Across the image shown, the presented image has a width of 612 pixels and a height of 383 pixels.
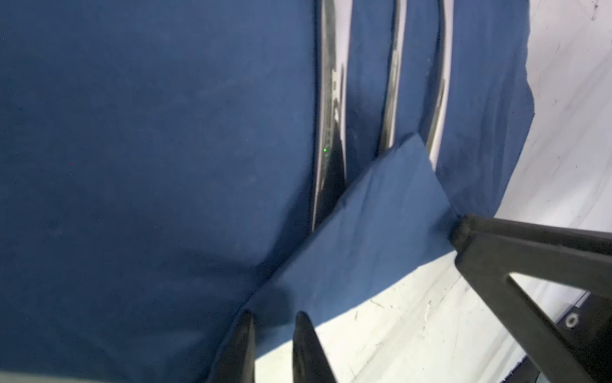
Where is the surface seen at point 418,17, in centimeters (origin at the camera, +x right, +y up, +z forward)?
(4.0, 5.9, 10.6)

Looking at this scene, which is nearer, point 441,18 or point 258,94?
point 258,94

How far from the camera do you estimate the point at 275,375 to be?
0.116m

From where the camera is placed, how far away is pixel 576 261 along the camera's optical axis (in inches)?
4.23

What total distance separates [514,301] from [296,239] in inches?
3.23

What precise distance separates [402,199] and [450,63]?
0.182ft

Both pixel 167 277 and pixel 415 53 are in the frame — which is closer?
pixel 167 277

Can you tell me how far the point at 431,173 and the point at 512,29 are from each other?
0.080 metres

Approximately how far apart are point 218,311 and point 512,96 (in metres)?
0.171

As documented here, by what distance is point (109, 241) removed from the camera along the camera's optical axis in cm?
6.5

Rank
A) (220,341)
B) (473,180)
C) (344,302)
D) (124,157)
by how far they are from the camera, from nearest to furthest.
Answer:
(124,157) → (220,341) → (344,302) → (473,180)

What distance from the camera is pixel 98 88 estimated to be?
0.182ft

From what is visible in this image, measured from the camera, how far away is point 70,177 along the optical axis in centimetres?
5.7

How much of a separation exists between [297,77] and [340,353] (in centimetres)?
11.2

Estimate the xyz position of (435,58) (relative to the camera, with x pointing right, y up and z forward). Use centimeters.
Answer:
(5.0, 4.9, 11.6)

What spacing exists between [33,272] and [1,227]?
0.035ft

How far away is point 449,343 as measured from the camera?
204 mm

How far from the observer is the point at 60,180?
5.6 centimetres

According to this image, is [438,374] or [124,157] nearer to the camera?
[124,157]

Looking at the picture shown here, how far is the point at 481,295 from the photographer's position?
0.399 ft

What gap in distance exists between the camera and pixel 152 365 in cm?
8.0

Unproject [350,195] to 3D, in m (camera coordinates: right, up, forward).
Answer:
(0.015, -0.001, 0.105)

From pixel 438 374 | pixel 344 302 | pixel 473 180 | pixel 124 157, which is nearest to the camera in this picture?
pixel 124 157
